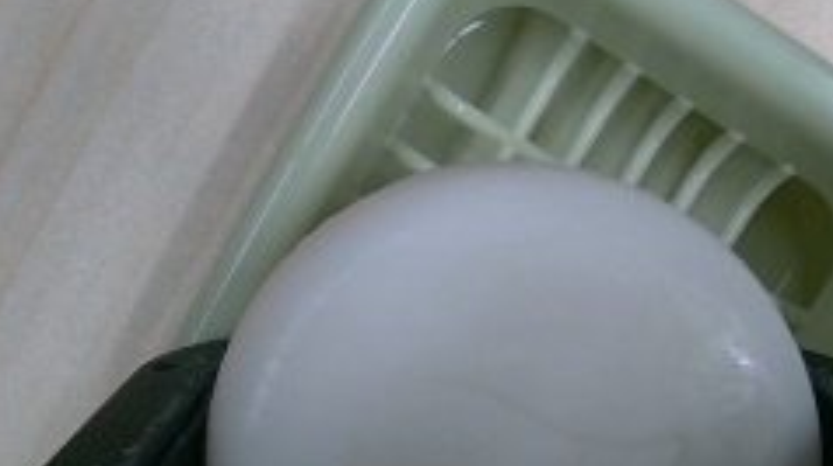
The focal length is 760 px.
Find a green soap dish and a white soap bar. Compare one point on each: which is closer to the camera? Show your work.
Green soap dish: pixel (547, 50), depth ≈ 11.5 cm
White soap bar: pixel (512, 460), depth ≈ 7.2 cm
Depths: 7.2 < 11.5
Closer: white soap bar
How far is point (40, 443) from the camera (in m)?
0.13
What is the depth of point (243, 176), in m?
0.13
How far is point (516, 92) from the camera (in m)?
0.12
